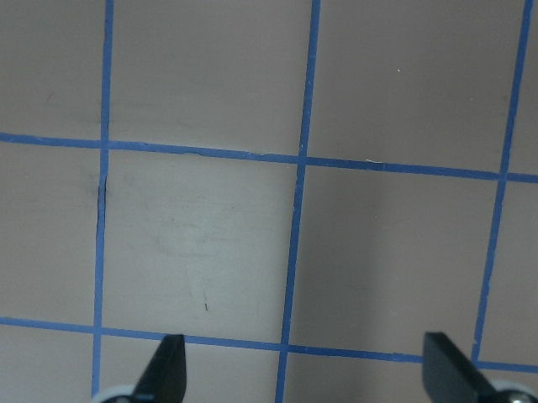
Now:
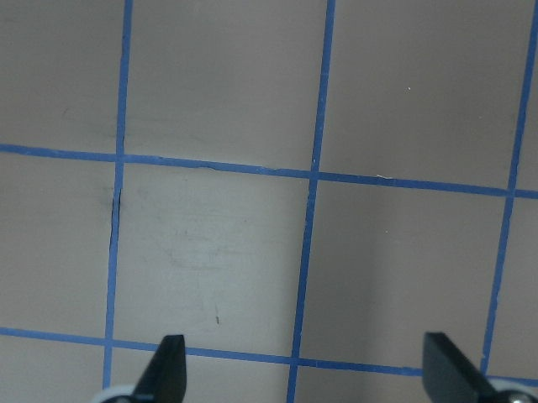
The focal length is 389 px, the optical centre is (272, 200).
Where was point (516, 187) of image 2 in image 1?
[508, 171]
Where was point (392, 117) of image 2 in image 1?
[381, 99]
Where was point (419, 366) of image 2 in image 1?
[412, 353]
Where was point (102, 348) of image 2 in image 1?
[90, 335]
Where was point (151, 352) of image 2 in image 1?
[141, 341]
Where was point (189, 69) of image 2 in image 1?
[173, 52]
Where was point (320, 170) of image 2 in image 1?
[308, 154]
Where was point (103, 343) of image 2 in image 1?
[92, 331]
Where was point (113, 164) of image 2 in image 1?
[98, 150]
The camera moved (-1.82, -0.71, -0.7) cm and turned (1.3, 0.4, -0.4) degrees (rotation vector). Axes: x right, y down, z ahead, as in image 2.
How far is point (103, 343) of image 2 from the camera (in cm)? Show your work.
Same point in image 1: (92, 331)
Lens distortion: small
Without the rotation = (92, 331) rotated by (-1.3, -0.4, 0.4) degrees = (86, 340)
Shift in x = 86 - 103 = -17 px
Pixels from centre = 86 - 272 = -186 px
Depth = (focal length · move right - pixels from centre · move ahead) / shift = (389 · (-1.82) - (-186) · (-0.7)) / (-17) = (-707.98 - 130.2) / (-17) = -838.18 / (-17) = 49.3 cm
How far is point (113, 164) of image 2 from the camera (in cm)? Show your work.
Same point in image 1: (98, 150)
Lens distortion: small
Without the rotation = (98, 150) rotated by (-1.3, -0.4, 0.4) degrees = (96, 158)
Shift in x = 96 - 113 = -17 px
Pixels from centre = 96 - 272 = -176 px
Depth = (focal length · move right - pixels from centre · move ahead) / shift = (389 · (-1.82) - (-176) · (-0.7)) / (-17) = (-707.98 - 123.2) / (-17) = -831.18 / (-17) = 48.9 cm
